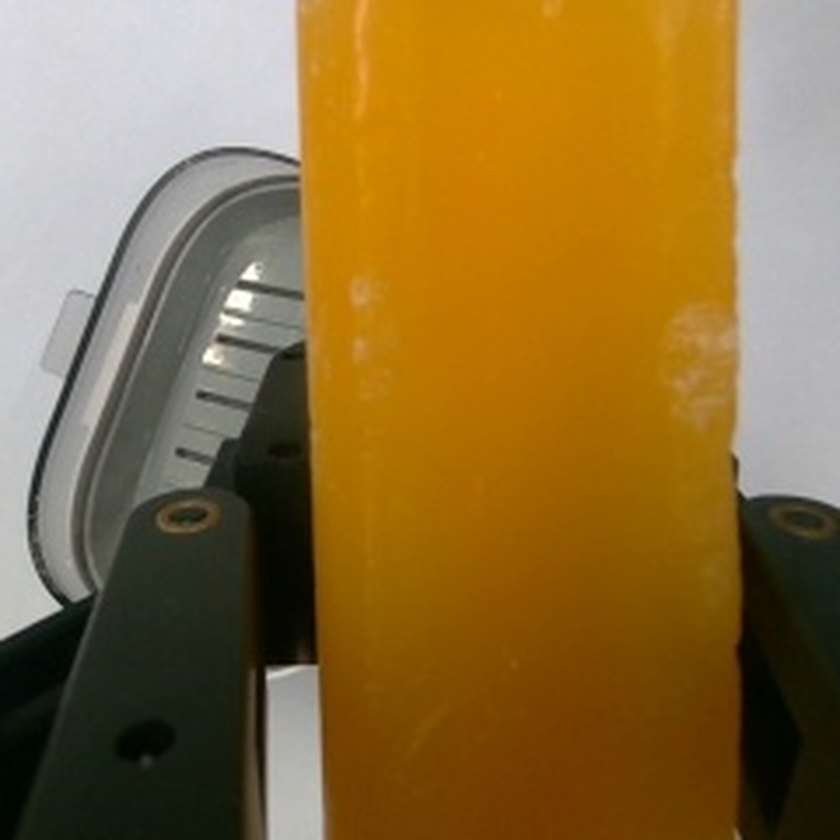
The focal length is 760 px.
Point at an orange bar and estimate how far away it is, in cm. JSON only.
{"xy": [519, 120], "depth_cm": 6.6}
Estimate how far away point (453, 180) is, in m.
0.066
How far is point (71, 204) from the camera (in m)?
0.251
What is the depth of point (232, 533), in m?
0.076
